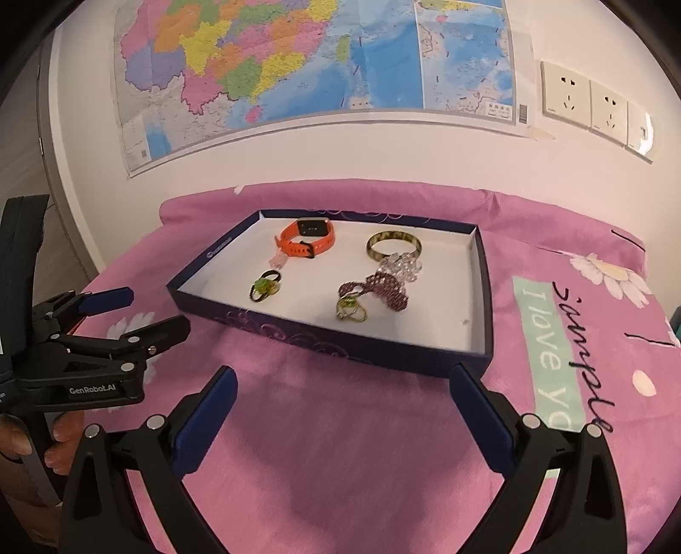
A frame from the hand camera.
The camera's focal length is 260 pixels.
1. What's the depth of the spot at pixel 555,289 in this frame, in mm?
206mm.
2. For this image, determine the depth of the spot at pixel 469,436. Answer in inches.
5.0in.
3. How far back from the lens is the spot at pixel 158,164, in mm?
475mm.
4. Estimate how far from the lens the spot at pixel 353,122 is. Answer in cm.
32.7cm.
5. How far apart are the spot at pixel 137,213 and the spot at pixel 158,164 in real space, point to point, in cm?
24.9cm.
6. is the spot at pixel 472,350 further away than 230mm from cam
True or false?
False.
